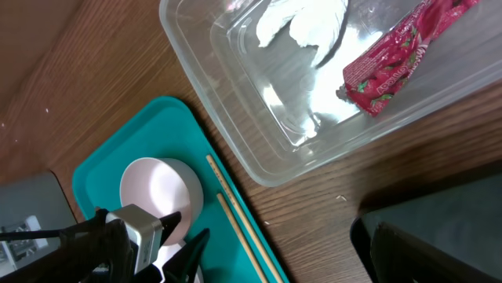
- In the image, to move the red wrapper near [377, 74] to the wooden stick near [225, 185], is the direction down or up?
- Down.
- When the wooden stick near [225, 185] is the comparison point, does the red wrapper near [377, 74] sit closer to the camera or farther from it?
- Closer.
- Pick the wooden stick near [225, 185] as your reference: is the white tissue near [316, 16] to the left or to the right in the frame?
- Right.
